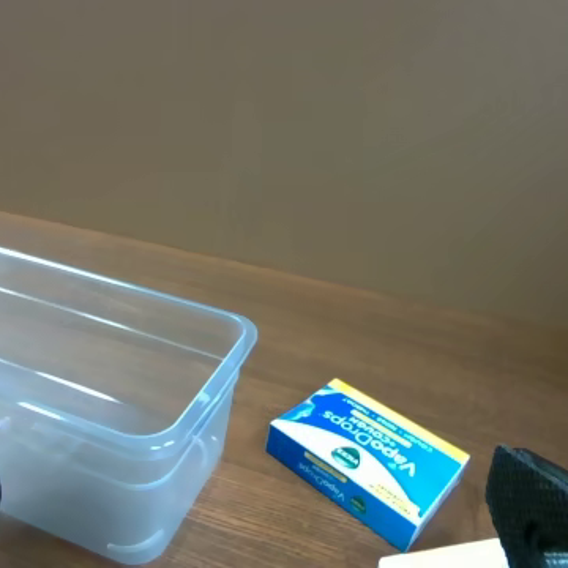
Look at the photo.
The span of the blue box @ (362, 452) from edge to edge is 11 cm.
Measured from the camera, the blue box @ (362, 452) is 34 cm away.
